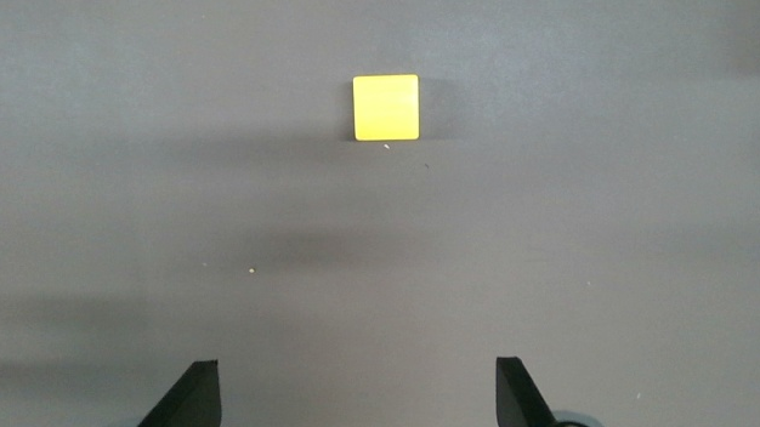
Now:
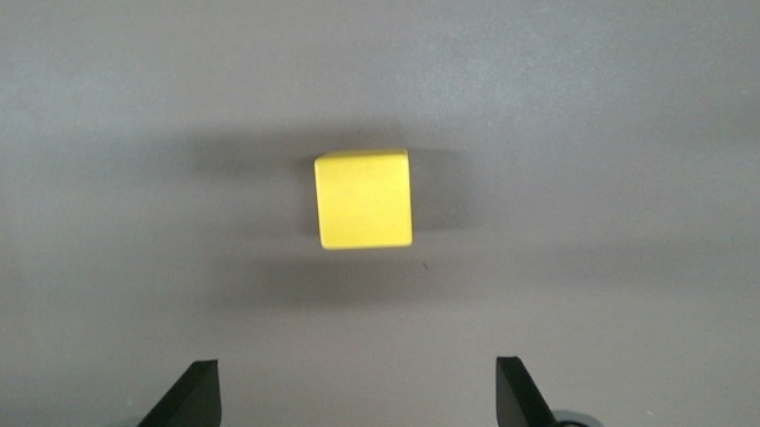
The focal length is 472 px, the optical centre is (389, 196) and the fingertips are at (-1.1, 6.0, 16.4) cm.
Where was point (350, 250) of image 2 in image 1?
[374, 142]
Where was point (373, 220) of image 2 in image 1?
[392, 120]
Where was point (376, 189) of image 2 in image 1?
[395, 99]
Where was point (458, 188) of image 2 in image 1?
[453, 108]
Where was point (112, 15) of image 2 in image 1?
out of view
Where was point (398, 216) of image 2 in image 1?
[410, 118]
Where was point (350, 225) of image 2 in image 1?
[375, 124]
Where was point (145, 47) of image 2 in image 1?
out of view
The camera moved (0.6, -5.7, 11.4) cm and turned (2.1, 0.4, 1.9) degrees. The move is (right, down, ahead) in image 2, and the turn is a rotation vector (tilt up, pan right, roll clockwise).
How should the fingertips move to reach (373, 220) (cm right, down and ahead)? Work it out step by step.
Same point in image 1: (392, 120)
Lens distortion: small
Corrected for the turn = (392, 120) rotated by (-2.1, -0.4, -1.9) degrees = (386, 138)
Parallax in y = 138 - 220 = -82 px
Pixels from centre = 138 - 196 = -58 px
Depth = (focal length · move down - pixels from centre · move ahead) / parallax = (472 · (-5.7) - (-58) · 11.4) / (-82) = (-2690.4 - (-661.2)) / (-82) = -2029.2 / (-82) = 24.7 cm
Right of the camera = (x - centre x) · depth / focal length = (373 - 389) · 24.7 / 472 = -0.8 cm
Down from the camera = (y - centre y) · depth / focal length = (220 - 196) · 24.7 / 472 = 1.3 cm
From the fingertips = (right, down, depth) - fingertips = (-0.8, 1.3, 24.7) - (-1.1, 6.0, 16.4) = (0.3, -4.7, 8.3) cm
Between the fingers? no
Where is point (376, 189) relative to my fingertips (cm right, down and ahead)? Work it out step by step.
Same point in image 1: (395, 99)
Lens distortion: small
Corrected for the turn = (395, 99) rotated by (-2.1, -0.4, -1.9) degrees = (389, 117)
Parallax in y = 117 - 189 = -72 px
Pixels from centre = 117 - 196 = -79 px
Depth = (focal length · move down - pixels from centre · move ahead) / parallax = (472 · (-5.7) - (-79) · 11.4) / (-72) = (-2690.4 - (-900.6)) / (-72) = -1789.8 / (-72) = 24.9 cm
Right of the camera = (x - centre x) · depth / focal length = (376 - 389) · 24.9 / 472 = -0.7 cm
Down from the camera = (y - centre y) · depth / focal length = (189 - 196) · 24.9 / 472 = -0.4 cm
From the fingertips = (right, down, depth) - fingertips = (-0.7, -0.4, 24.9) - (-1.1, 6.0, 16.4) = (0.4, -6.4, 8.5) cm
Between the fingers? no
